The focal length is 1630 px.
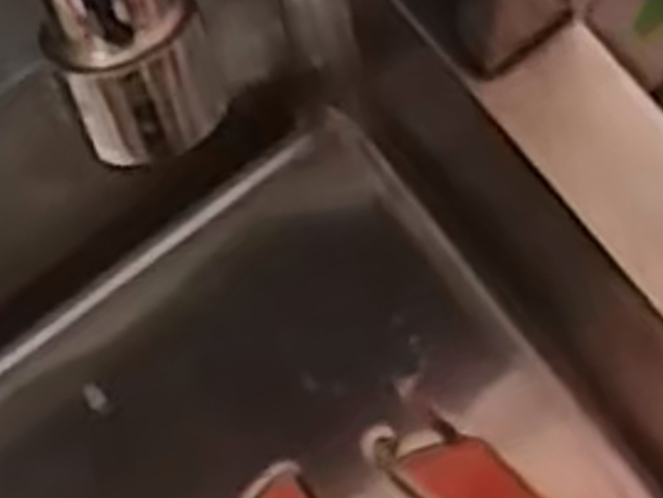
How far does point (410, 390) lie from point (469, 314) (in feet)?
0.122

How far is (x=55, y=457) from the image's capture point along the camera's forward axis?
620 millimetres

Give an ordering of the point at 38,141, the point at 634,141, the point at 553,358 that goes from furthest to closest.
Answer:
the point at 553,358, the point at 38,141, the point at 634,141

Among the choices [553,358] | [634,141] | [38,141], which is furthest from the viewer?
[553,358]

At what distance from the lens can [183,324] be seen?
630mm

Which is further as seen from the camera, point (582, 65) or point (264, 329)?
point (264, 329)

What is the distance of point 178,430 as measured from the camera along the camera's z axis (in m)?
0.626

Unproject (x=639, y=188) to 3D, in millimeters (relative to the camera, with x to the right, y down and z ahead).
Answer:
(86, -17, 452)

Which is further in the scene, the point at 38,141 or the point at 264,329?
the point at 264,329

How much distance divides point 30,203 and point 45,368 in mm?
90

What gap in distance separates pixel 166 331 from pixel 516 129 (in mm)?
215

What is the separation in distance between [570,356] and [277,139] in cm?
14.1

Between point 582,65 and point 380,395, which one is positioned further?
point 380,395

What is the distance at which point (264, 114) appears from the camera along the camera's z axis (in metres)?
0.633

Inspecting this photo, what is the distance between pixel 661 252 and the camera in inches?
17.59

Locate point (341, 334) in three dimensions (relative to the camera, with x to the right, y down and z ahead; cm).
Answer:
(0.4, 3.2, 62.8)

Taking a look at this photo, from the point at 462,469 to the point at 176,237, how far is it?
144 millimetres

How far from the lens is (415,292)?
62.6cm

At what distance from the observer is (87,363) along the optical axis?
24.67 inches

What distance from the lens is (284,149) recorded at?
63.7 centimetres

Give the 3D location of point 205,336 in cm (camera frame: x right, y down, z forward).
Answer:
(-4.8, 3.3, 62.9)

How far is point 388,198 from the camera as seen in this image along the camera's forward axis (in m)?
0.627

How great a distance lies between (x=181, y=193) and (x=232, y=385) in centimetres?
7.8
